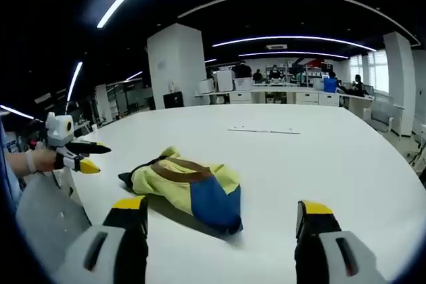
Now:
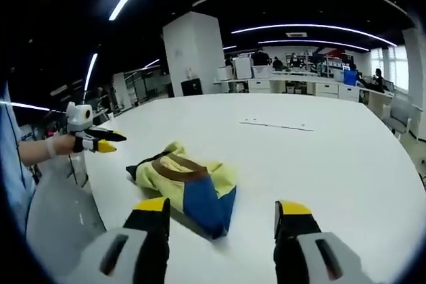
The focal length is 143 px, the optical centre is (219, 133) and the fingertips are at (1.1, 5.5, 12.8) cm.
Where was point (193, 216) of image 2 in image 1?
[202, 215]
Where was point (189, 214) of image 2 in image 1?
[198, 213]
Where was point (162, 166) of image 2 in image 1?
[163, 168]
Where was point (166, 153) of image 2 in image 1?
[164, 157]
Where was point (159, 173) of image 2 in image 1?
[160, 175]
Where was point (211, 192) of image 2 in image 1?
[218, 190]
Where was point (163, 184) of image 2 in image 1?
[166, 186]
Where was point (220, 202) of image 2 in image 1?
[229, 199]
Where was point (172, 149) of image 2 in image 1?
[170, 154]
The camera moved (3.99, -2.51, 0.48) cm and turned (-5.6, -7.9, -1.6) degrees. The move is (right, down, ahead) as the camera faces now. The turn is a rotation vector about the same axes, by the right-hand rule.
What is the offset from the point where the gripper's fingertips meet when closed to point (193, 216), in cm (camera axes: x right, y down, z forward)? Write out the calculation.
Same point in image 1: (202, 215)
Lens distortion: too large to triangulate
Depth by eye ≈ 18.6 cm
Right of the camera ≈ -4.0 cm
Down from the camera ≈ 12.3 cm
From the fingertips = (right, down, depth) − fingertips = (-4.0, 12.3, 18.6) − (1.1, 5.5, 12.8) = (-5.1, 6.8, 5.8) cm
Between the fingers? no
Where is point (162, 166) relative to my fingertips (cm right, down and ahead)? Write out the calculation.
Same point in image 1: (163, 168)
Lens distortion: small
Corrected for the turn = (163, 168) rotated by (5.6, 7.9, 1.6) degrees = (185, 151)
Parallax in x = 185 − 162 = 23 px
Pixels from centre = 185 − 219 = -34 px
Depth = (focal length × move right − pixels from centre × move ahead) / parallax = (143 × 3.99 − (-34) × 0.48) / 23 = (570.57 − (-16.32)) / 23 = 586.89 / 23 = 25.5 cm
Right of the camera ≈ -11.0 cm
Down from the camera ≈ 6.2 cm
From the fingertips = (right, down, depth) − fingertips = (-11.0, 6.2, 25.5) − (1.1, 5.5, 12.8) = (-12.1, 0.7, 12.7) cm
Between the fingers? no
